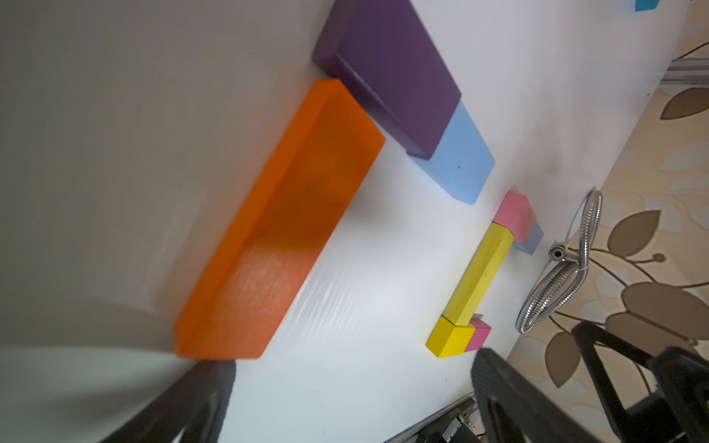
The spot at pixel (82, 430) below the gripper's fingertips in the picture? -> Yes.
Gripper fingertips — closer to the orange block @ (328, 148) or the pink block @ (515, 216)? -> The orange block.
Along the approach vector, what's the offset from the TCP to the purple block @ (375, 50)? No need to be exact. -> The purple block @ (375, 50): 1 inch.
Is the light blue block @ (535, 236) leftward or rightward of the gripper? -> Hmm, right.
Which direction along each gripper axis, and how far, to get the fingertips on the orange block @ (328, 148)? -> In the gripper's frame, the offset from the fingertips to the orange block @ (328, 148) is 0.3 inches to the left, 2.8 inches up and 0.7 inches forward.
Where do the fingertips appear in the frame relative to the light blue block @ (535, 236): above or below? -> The fingertips appear below the light blue block @ (535, 236) in the frame.
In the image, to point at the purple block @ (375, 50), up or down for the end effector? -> Move up in the image.
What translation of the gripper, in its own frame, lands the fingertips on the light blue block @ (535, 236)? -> You'd move 7.6 inches to the right, 1.7 inches down and 6.5 inches forward.
